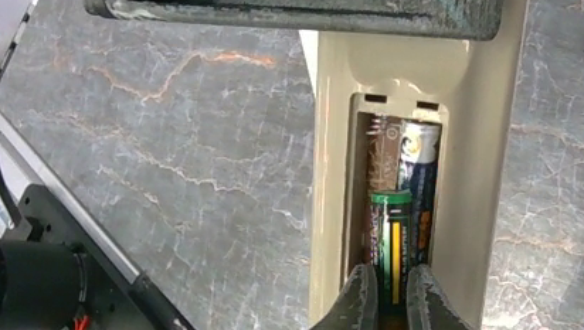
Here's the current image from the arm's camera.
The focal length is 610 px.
### As seen in the photo, which lies farther from the camera: the spot at pixel (x=274, y=112) or the spot at pixel (x=98, y=251)?
Looks like the spot at pixel (x=98, y=251).

### As seen in the photo, which lies farther from the camera: the spot at pixel (x=505, y=78) or the spot at pixel (x=107, y=244)?
Looks like the spot at pixel (x=107, y=244).

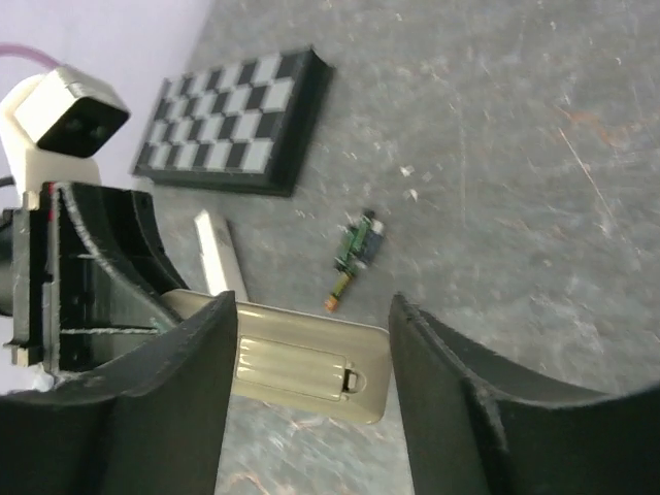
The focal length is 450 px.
### As seen in the photo, which lies farther from the camera: the spot at pixel (x=575, y=339) or the spot at pixel (x=301, y=371)?
Looks like the spot at pixel (x=575, y=339).

### As seen in the photo, which lies farther from the camera: the spot at pixel (x=261, y=128) or the spot at pixel (x=395, y=357)?
Looks like the spot at pixel (x=261, y=128).

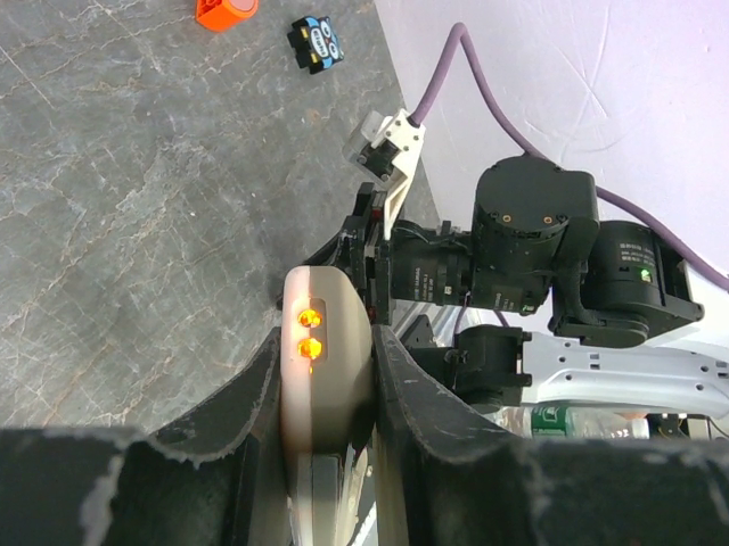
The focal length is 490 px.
### As seen in the photo, which lies farther from the camera: the spot at pixel (x=35, y=264) or the spot at pixel (x=471, y=154)?
Looks like the spot at pixel (x=471, y=154).

### As seen in the photo, which lies farther from the camera: the spot at pixel (x=578, y=26) or the spot at pixel (x=654, y=237)?
Looks like the spot at pixel (x=578, y=26).

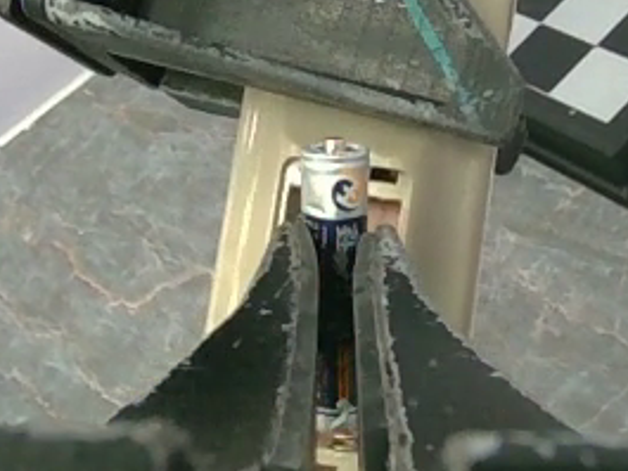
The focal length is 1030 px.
### As seen in the photo, which lies farther from the camera: the spot at pixel (x=193, y=114) or the spot at pixel (x=157, y=34)?
Looks like the spot at pixel (x=193, y=114).

### As seen in the photo, which lies farther from the camera: the spot at pixel (x=366, y=143) or the spot at pixel (x=41, y=247)?
Looks like the spot at pixel (x=41, y=247).

